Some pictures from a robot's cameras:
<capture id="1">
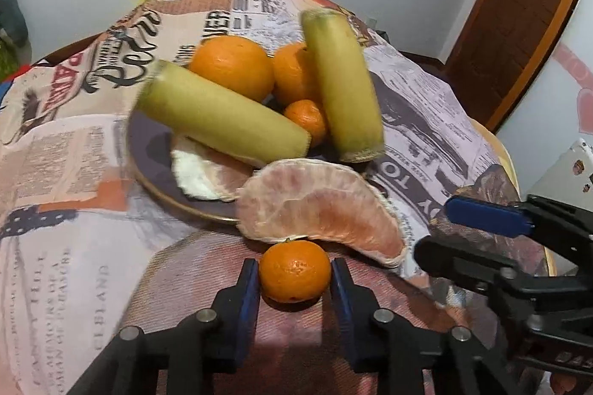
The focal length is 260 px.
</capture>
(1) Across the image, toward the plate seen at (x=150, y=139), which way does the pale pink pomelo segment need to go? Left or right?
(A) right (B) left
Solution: (B) left
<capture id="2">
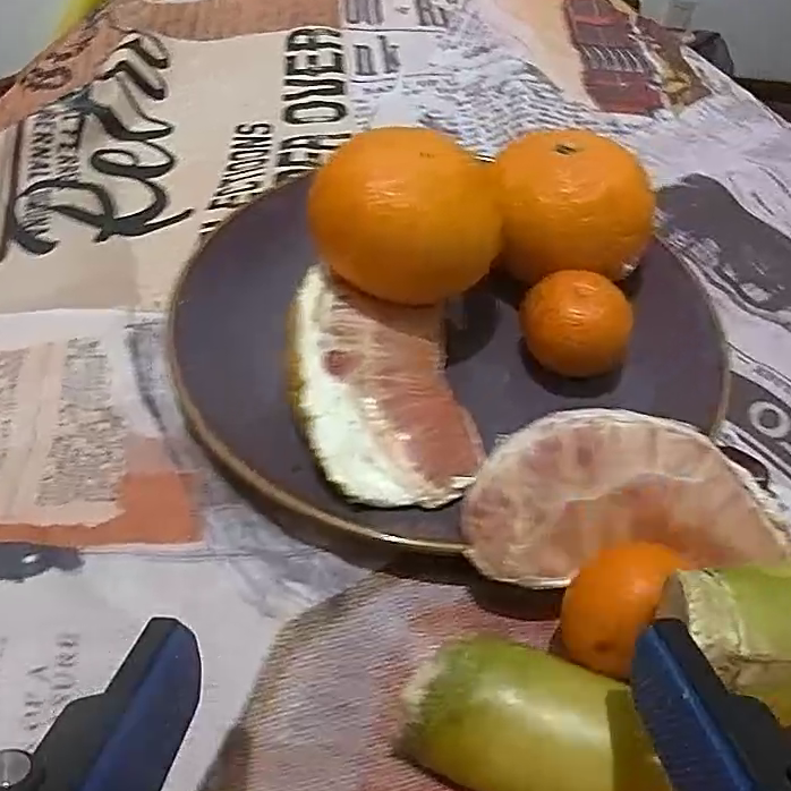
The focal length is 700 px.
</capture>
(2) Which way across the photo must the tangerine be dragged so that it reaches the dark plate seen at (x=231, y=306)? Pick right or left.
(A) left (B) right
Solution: (A) left
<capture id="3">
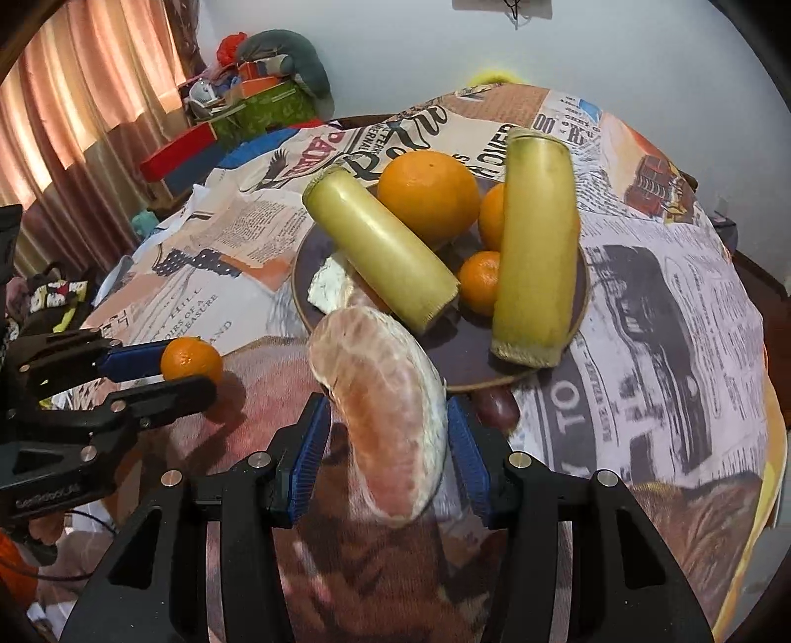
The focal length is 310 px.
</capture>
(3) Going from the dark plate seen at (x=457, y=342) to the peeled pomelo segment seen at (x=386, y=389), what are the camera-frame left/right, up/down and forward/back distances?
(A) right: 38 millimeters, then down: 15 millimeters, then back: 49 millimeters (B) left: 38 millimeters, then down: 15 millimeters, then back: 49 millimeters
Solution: (B) left: 38 millimeters, then down: 15 millimeters, then back: 49 millimeters
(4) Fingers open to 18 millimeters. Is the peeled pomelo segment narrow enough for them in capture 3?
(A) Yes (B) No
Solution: (B) No
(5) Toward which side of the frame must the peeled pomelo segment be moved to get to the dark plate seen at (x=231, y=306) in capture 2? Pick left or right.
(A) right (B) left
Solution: (B) left
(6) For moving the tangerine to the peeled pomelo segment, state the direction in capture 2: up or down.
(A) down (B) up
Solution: (A) down
